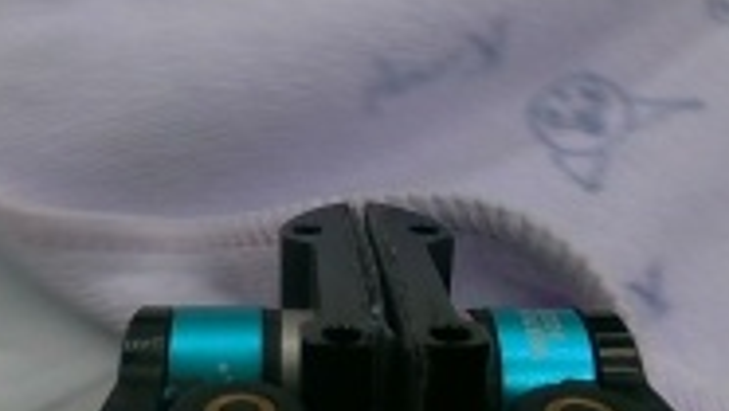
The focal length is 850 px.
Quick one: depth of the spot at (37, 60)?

Roughly 117 millimetres from the viewpoint.

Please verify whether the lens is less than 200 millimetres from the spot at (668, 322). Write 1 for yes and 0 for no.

1

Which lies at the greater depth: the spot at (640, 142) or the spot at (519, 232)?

The spot at (640, 142) is the more distant one.

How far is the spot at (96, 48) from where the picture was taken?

Maybe 121 millimetres.

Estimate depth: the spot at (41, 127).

110 millimetres.

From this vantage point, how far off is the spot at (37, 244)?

Depth: 100 millimetres.

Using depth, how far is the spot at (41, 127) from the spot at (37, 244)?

Straight line: 18 millimetres.

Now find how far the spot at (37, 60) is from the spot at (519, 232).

Around 72 millimetres, point to point.

